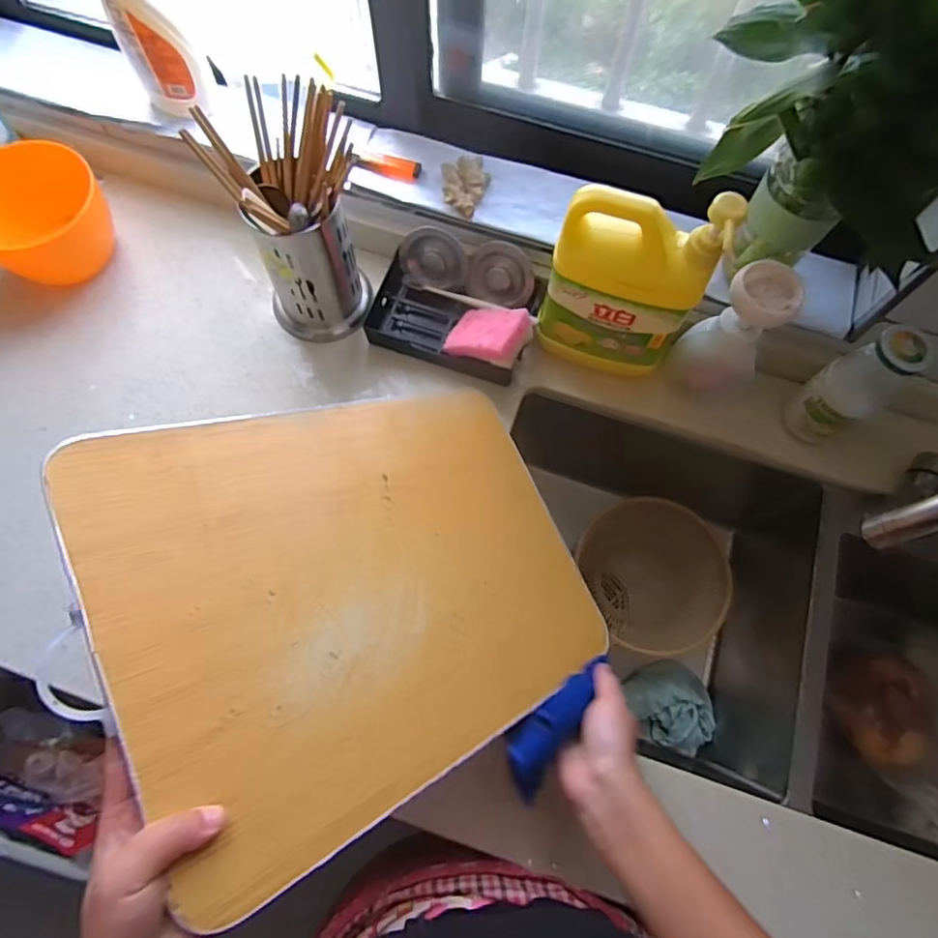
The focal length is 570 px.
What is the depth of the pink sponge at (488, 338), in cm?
64.1
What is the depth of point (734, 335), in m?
0.57
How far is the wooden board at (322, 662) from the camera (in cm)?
44.7
